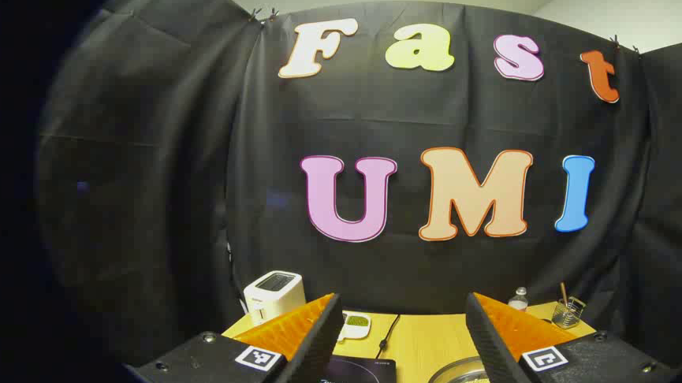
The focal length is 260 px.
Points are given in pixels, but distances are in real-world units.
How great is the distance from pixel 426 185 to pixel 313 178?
1.144 feet

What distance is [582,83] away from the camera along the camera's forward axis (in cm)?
48.0

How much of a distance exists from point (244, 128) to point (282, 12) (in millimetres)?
650

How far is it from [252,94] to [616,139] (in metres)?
1.350

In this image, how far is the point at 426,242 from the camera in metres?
0.684

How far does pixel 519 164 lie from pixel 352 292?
689 millimetres

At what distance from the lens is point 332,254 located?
0.788m

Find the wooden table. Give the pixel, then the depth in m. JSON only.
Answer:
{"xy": [418, 357], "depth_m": 0.503}

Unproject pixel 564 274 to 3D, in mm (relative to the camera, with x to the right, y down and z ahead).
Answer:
(681, 323, 525)

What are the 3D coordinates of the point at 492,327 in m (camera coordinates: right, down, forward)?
(0.064, 0.073, 0.084)

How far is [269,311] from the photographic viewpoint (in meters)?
0.579

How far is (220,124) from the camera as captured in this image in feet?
2.819

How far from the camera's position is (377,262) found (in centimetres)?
73.9

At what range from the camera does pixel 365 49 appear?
722 mm

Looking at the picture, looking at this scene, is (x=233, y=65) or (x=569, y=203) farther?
(x=233, y=65)

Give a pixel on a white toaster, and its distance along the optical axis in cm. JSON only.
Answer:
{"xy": [274, 293], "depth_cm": 64.0}

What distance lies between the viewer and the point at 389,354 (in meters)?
0.530

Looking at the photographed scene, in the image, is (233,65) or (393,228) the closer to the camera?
(393,228)
